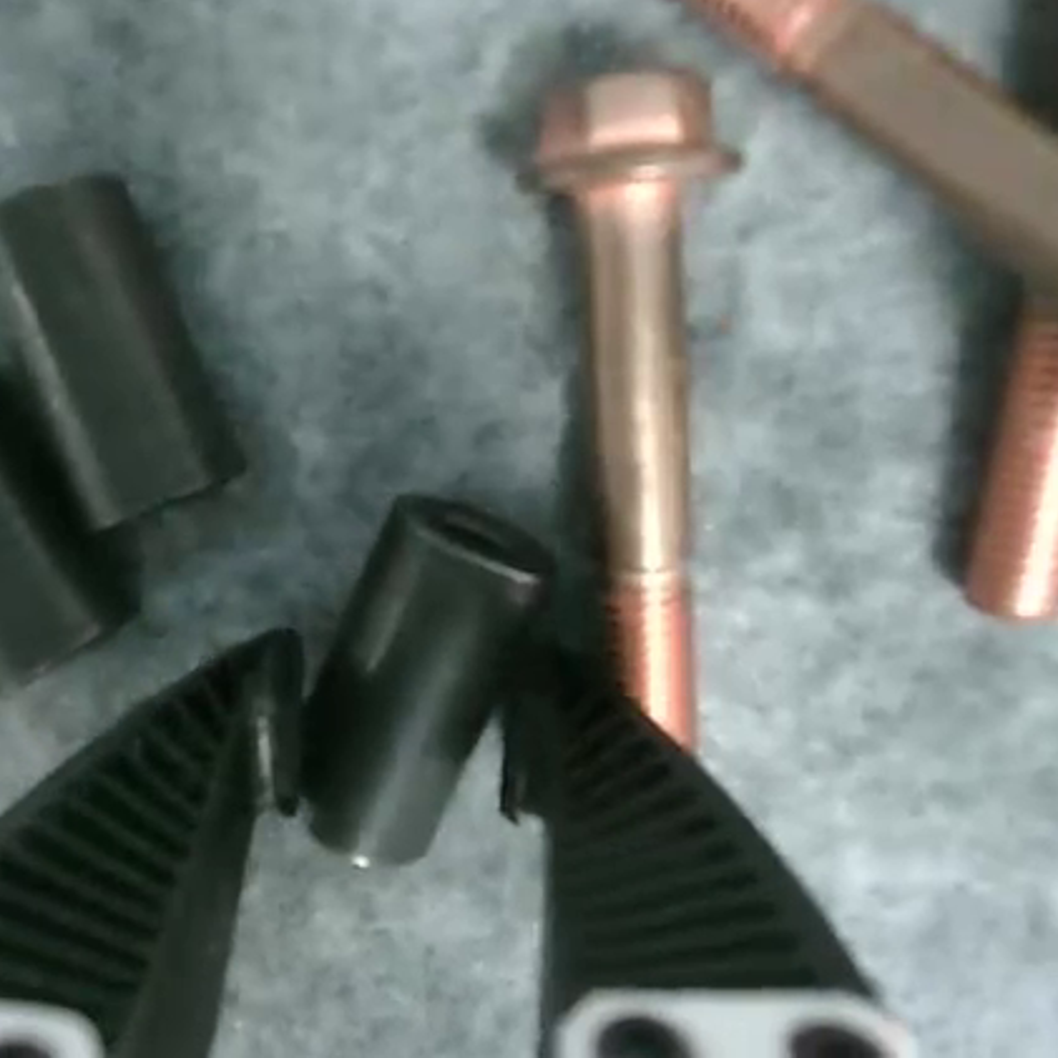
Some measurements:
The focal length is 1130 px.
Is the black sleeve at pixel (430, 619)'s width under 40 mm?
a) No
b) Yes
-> b) Yes
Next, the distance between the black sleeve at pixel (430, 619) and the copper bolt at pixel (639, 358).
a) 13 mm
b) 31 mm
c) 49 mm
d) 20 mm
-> b) 31 mm
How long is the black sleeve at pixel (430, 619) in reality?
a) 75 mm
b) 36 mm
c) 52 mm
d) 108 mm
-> b) 36 mm
